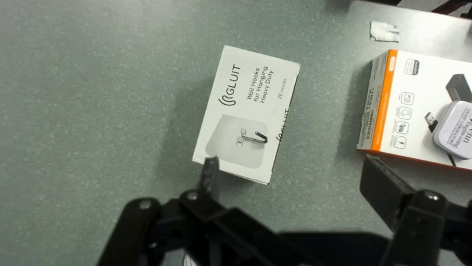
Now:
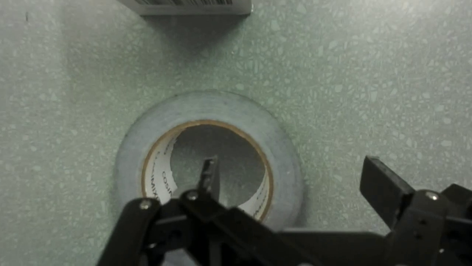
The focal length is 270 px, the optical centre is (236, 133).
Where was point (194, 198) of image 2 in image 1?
on the gripper
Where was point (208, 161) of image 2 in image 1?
on the gripper
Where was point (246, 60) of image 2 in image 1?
[253, 198]
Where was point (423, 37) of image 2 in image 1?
[346, 216]
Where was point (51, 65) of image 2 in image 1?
[148, 167]
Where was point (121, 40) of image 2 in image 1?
[191, 167]
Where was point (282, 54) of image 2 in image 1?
[273, 202]
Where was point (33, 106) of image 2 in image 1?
[128, 185]
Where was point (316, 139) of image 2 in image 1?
hidden
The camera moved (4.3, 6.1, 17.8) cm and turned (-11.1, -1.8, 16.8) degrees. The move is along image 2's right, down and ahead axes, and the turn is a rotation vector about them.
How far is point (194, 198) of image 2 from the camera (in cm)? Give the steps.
In image 1: it moves with the camera, so can't triangulate
Depth ≈ 11.4 cm
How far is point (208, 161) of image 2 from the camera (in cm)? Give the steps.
In image 1: it moves with the camera, so can't triangulate
Depth ≈ 14.9 cm
